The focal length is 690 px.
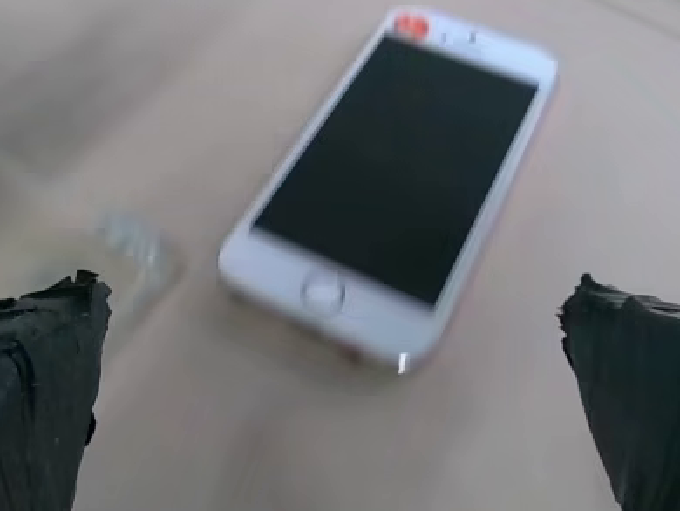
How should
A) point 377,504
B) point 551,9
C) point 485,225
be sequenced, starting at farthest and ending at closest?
point 551,9, point 485,225, point 377,504

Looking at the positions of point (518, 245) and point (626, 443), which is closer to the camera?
point (626, 443)

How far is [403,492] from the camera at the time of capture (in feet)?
0.46

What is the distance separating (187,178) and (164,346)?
50 mm

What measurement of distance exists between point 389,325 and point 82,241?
7.7 centimetres

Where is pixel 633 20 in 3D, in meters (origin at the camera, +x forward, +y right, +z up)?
(0.236, 0.096, 0.077)

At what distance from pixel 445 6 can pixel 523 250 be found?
3.81 inches

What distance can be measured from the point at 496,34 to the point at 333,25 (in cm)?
5.2

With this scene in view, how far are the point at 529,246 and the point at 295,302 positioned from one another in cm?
6.2

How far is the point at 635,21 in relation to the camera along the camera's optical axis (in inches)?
9.26

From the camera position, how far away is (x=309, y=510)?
135mm

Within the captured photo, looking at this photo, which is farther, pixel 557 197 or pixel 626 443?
pixel 557 197

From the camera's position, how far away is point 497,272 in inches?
6.86

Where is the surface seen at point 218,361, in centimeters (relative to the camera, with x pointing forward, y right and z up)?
(15.1, -2.7, -2.4)

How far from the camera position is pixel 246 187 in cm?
18.2

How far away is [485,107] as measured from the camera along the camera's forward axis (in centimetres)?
20.5

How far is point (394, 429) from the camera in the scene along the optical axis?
148 millimetres

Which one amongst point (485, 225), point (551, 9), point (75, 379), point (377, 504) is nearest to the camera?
point (75, 379)

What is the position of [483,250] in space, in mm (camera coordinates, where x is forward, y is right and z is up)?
(178, 36, 1)

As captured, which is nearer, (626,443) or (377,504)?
(626,443)

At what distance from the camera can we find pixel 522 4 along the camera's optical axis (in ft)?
0.77

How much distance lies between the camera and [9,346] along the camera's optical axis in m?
0.07
